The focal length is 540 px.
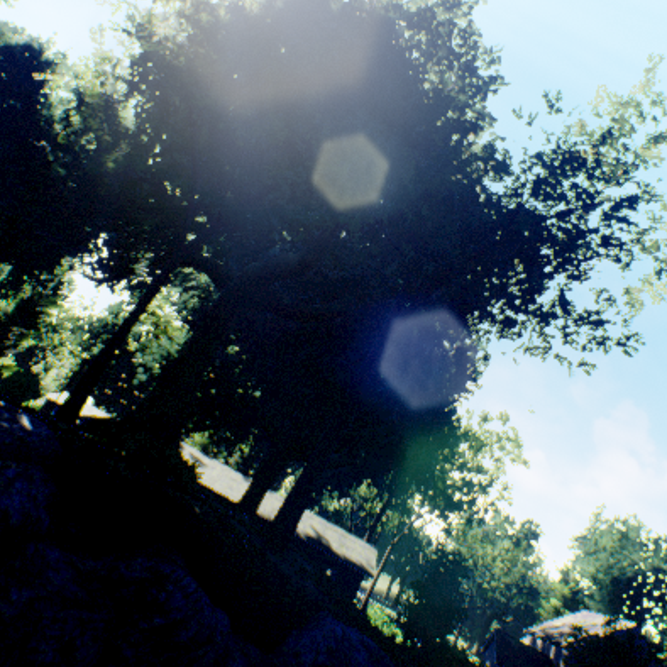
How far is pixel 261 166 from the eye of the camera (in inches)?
1092

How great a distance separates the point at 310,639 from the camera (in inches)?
557

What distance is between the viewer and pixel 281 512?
1757 centimetres

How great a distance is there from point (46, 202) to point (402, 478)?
30810mm

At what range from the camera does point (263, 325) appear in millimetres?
36545

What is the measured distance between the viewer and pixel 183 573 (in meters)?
12.4

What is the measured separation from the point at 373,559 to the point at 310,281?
29139mm

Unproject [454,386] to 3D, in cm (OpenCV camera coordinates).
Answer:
(871, 357, 3872)

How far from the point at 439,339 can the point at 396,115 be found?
14779 millimetres

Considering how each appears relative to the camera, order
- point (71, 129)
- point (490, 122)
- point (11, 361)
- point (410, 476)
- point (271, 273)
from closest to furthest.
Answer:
point (490, 122), point (271, 273), point (71, 129), point (410, 476), point (11, 361)

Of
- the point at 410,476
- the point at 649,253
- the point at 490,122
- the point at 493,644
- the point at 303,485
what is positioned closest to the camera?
the point at 303,485

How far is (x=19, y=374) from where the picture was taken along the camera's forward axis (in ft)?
76.7

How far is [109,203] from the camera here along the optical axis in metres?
28.0

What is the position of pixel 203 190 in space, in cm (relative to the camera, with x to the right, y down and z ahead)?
(-687, -781, 2904)

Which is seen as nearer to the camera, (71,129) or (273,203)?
(273,203)

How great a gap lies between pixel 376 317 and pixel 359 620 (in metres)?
23.4

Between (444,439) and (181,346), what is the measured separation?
23.0 meters

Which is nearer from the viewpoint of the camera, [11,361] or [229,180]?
[229,180]

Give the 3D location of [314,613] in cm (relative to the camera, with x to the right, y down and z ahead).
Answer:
(-40, 720, 1565)

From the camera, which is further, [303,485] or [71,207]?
[71,207]

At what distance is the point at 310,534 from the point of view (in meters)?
50.3

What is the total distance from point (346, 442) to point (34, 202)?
86.8ft

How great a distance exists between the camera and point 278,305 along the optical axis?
32.3 metres
